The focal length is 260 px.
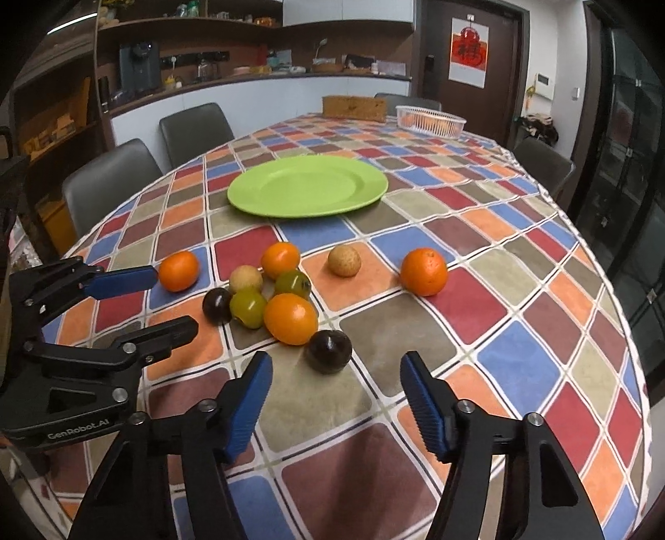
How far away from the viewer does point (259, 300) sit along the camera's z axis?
0.17 metres

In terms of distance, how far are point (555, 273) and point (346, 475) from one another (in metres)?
0.32

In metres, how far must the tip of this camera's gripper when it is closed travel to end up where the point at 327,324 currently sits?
0.06

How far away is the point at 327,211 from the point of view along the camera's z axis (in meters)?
0.26

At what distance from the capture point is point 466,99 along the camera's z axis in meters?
1.60

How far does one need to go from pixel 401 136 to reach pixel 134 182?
891 mm

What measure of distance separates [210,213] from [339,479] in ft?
1.08

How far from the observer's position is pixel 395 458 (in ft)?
0.39

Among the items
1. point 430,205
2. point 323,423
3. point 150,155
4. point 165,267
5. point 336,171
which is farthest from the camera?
point 150,155

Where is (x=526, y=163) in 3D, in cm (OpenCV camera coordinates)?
(59.4, -38.4, 56.7)

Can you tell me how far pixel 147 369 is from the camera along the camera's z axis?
14.8 centimetres

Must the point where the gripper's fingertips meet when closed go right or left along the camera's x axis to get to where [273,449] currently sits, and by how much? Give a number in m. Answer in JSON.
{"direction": "left", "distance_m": 0.037}

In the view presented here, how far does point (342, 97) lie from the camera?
79.4 cm

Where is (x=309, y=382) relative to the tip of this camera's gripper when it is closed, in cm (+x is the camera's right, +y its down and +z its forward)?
(-1.8, 2.4, 2.4)

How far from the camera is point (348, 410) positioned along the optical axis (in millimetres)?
140

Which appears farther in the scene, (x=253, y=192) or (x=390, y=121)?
(x=390, y=121)

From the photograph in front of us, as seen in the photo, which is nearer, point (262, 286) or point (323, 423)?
point (323, 423)

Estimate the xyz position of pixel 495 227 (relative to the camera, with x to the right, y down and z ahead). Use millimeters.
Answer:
(216, -81, 295)

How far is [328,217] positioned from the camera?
291 mm

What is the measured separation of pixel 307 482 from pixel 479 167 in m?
0.66

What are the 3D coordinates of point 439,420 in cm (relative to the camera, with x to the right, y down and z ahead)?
(3.4, 4.4, 7.1)

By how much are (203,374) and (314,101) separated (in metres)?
2.16

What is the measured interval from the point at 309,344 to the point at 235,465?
89mm

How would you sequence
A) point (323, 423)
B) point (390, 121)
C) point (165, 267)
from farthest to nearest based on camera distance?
point (390, 121)
point (165, 267)
point (323, 423)

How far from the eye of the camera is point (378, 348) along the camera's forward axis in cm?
17.1

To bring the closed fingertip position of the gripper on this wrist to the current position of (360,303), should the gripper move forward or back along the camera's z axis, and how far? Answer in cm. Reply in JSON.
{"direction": "forward", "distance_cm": 7.0}

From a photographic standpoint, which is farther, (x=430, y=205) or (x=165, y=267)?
(x=430, y=205)
